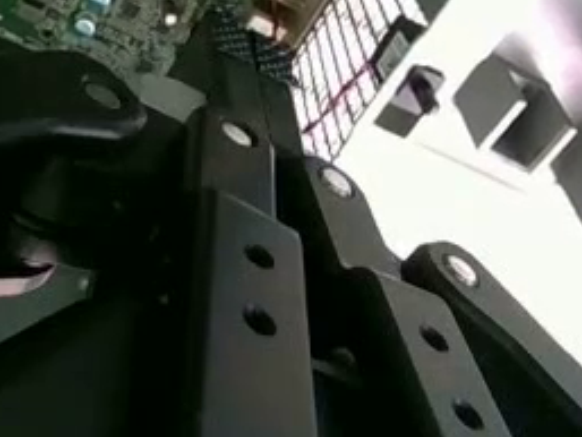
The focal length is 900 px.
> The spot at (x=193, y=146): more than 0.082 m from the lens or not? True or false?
true
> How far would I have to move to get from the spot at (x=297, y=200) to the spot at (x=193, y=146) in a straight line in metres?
0.017 m
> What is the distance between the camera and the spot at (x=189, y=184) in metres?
0.105 m
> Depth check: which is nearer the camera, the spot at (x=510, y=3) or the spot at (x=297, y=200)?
the spot at (x=297, y=200)
